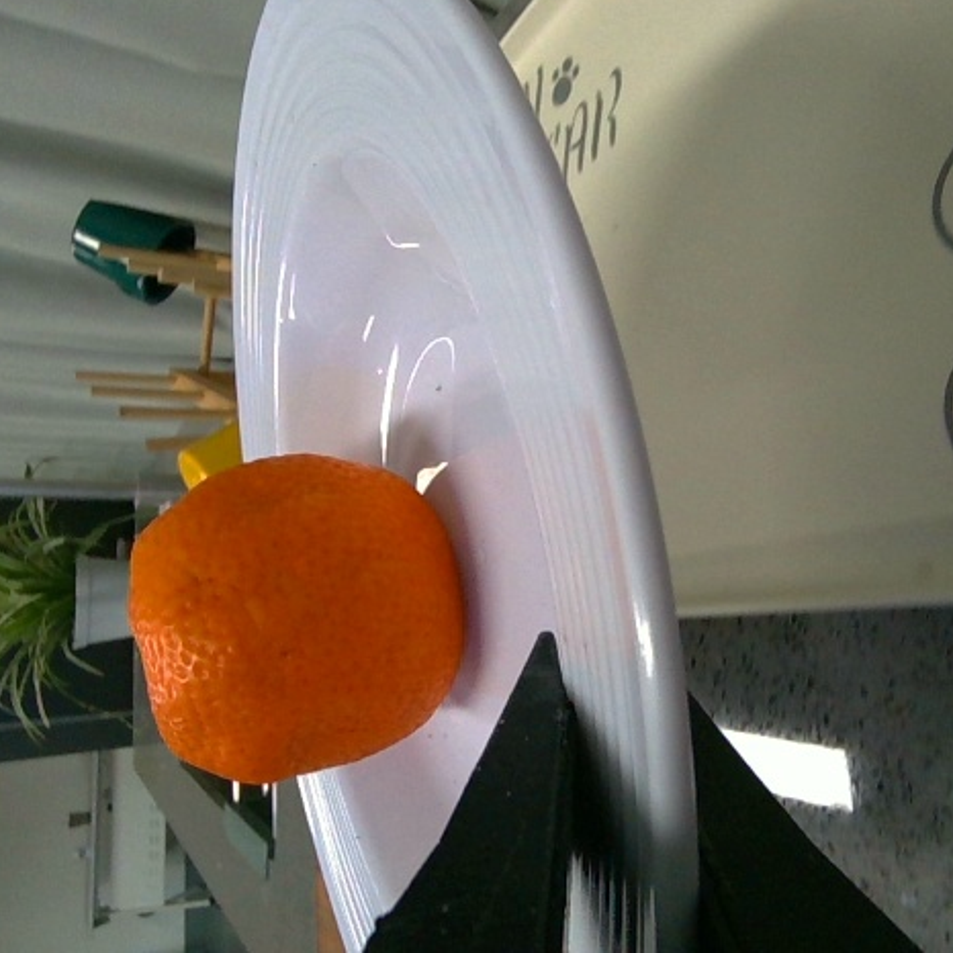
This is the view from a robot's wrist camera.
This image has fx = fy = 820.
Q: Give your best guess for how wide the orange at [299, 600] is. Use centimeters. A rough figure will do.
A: 6 centimeters
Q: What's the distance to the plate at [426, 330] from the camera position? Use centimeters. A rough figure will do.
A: 17 centimeters
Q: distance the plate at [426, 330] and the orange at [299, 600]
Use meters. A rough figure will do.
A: 0.06 meters
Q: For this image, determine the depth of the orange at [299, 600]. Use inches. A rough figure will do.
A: 6 inches
